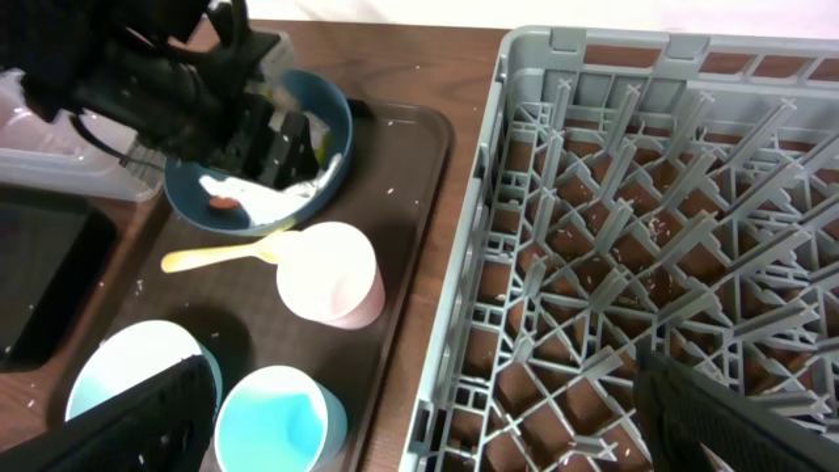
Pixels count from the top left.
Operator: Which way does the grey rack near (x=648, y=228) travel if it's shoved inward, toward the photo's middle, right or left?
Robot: left
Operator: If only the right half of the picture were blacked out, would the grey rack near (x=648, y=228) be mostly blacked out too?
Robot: yes
